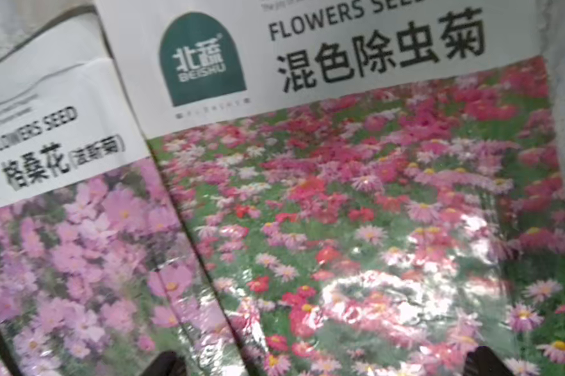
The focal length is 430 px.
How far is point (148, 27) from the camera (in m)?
0.126
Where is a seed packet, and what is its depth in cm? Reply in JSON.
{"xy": [327, 52], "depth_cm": 11.4}
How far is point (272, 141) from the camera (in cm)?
12.5
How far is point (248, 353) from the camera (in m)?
0.150
